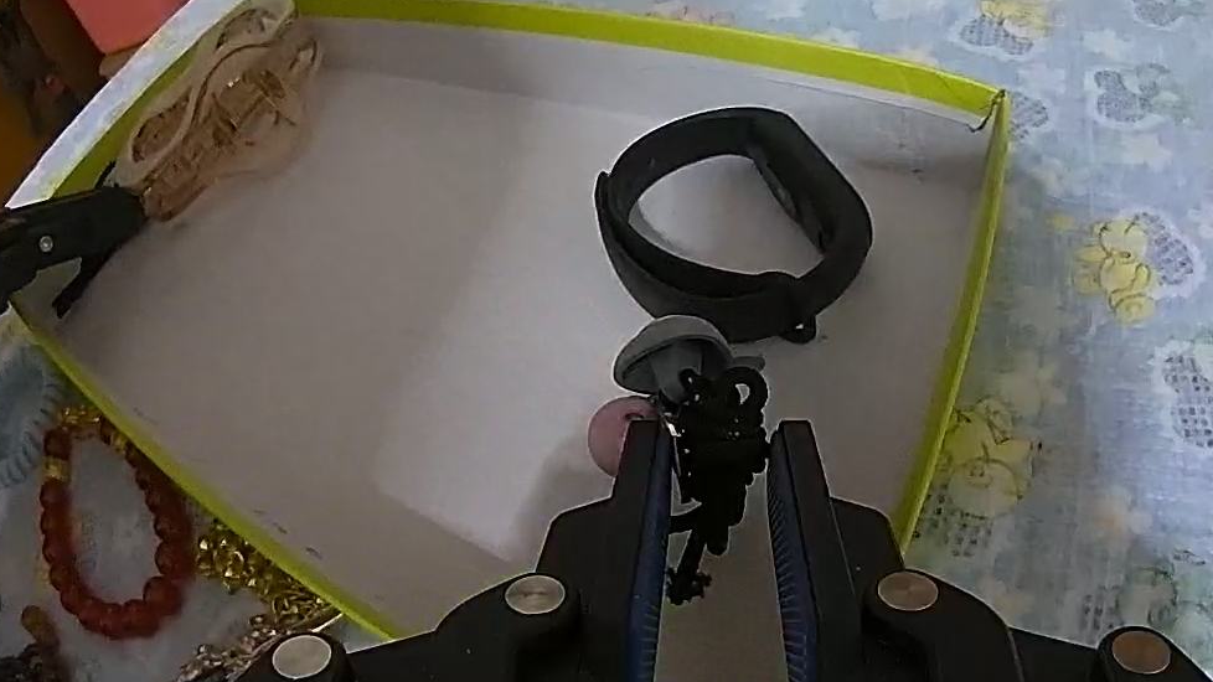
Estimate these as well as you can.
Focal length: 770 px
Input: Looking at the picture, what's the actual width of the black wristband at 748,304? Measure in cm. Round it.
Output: about 5 cm
